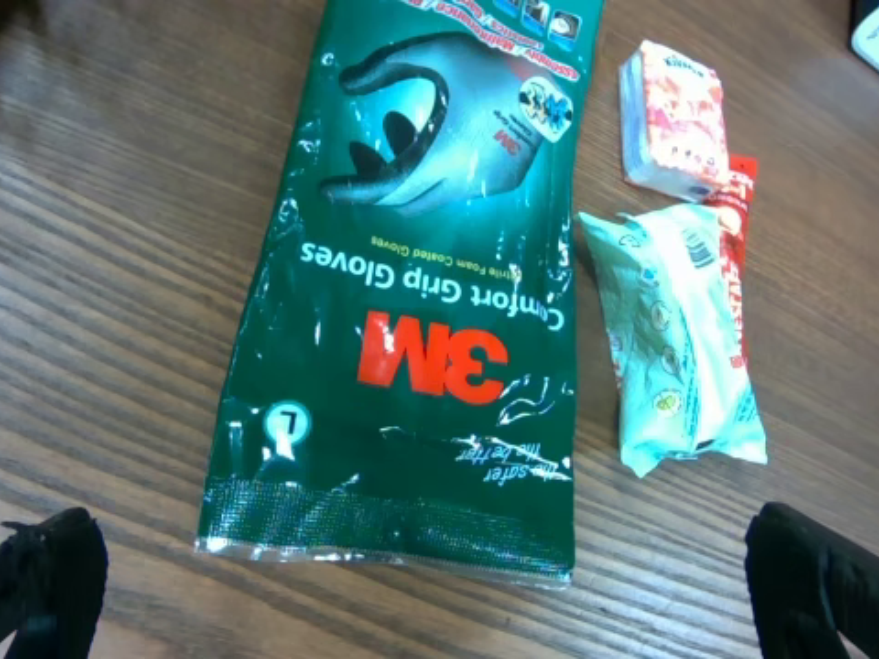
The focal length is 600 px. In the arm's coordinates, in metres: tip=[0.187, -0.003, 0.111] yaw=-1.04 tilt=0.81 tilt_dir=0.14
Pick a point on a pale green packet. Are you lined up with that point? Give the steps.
Pale green packet: pixel (687, 399)
Spot straight below the gripper: (304, 517)
Error right in the picture ≈ 0.148 m
Error up in the picture ≈ 0.047 m
Picture right, in the arm's axes = (cos(yaw), sin(yaw)) = (cos(-1.04), sin(-1.04)) = (0.506, -0.862)
Picture up, in the arm's axes = (-sin(yaw), cos(yaw)) = (0.862, 0.506)
Move = error right · picture right + error up · picture up = 0.148 · (0.506, -0.862) + 0.047 · (0.862, 0.506) = (0.115, -0.104) m
Goal = tip + move = (0.187, -0.003) + (0.115, -0.104) = (0.302, -0.107) m
Distance to move = √(0.115² + (-0.104)²) = 0.155 m
Lined up (within 0.02 m)? 0.155 ≥ 0.02, so no
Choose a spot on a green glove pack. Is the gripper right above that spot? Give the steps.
Green glove pack: pixel (390, 456)
Spot straight below the gripper: (304, 517)
Error right in the picture ≈ 0.029 m
Error up in the picture ≈ 0.021 m
Picture right, in the arm's axes = (cos(yaw), sin(yaw)) = (cos(-1.04), sin(-1.04)) = (0.506, -0.862)
Picture up, in the arm's axes = (-sin(yaw), cos(yaw)) = (0.862, 0.506)
Move = error right · picture right + error up · picture up = 0.029 · (0.506, -0.862) + 0.021 · (0.862, 0.506) = (0.033, -0.014) m
Goal = tip + move = (0.187, -0.003) + (0.033, -0.014) = (0.220, -0.017) m
Distance to move = √(0.033² + (-0.014)²) = 0.036 m
Lined up (within 0.02 m)? 0.036 ≥ 0.02, so no
